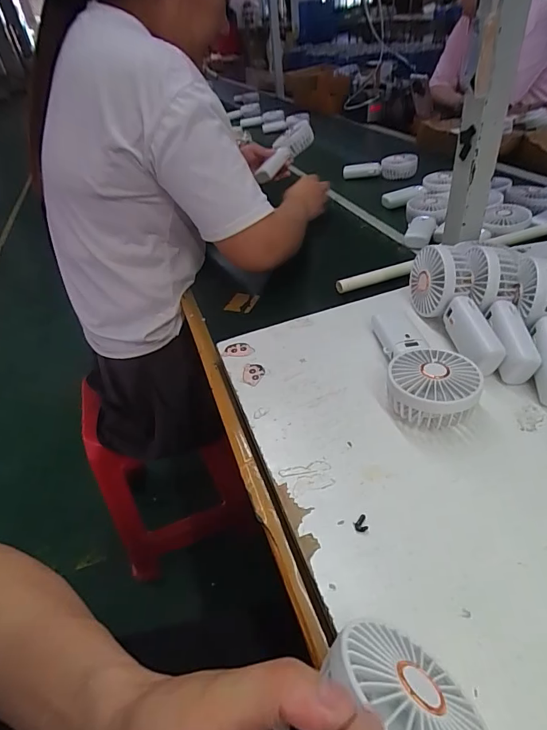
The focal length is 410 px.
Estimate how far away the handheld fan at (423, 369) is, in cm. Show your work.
Endpoints: (371, 321), (479, 400)
True span ≈ 14.7 cm
Span in pixels = √((479 − 371)² + (400 − 321)²) = 134 px
Depth = focal length × true span / span in pixels = 410 × 14.7 / 134 = 45.0 cm
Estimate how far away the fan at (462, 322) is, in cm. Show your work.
Endpoints: (429, 245), (484, 376)
True span ≈ 16.7 cm
Span in pixels = √((484 − 429)² + (376 − 245)²) = 142 px
Depth = focal length × true span / span in pixels = 410 × 16.7 / 142 = 48.2 cm
